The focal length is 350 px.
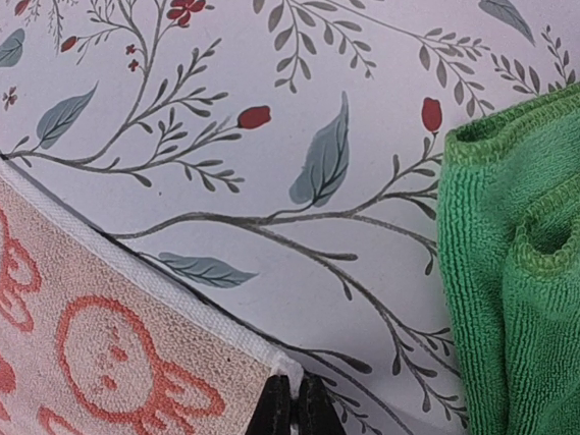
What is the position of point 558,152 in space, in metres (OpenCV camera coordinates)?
(0.076, -0.018, 0.077)

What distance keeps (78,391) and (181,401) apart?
4.5 cm

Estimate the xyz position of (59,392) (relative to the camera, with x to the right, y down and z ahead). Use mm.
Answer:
(-92, 70, 105)

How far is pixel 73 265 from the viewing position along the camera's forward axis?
0.337 ft

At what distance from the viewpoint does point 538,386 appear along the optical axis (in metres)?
0.070

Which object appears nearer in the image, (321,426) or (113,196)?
(321,426)

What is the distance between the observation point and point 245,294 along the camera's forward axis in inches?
3.83

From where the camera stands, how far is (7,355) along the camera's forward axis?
0.357 ft

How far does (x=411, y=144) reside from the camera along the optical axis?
9.0cm

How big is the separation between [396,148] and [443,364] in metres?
0.065

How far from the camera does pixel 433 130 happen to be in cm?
8.9

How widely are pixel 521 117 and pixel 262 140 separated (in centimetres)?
7.3

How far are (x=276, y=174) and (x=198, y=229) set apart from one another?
0.091 feet

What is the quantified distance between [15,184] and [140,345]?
0.081 meters

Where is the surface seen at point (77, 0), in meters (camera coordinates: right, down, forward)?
(-0.086, -0.087, 0.103)

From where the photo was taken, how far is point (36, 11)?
0.349 feet

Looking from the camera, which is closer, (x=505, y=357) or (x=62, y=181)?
(x=505, y=357)

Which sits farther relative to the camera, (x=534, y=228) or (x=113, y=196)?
(x=113, y=196)

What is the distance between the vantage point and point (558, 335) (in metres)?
0.068

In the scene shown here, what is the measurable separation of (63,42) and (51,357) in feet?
0.402

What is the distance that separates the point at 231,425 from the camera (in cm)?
9.7
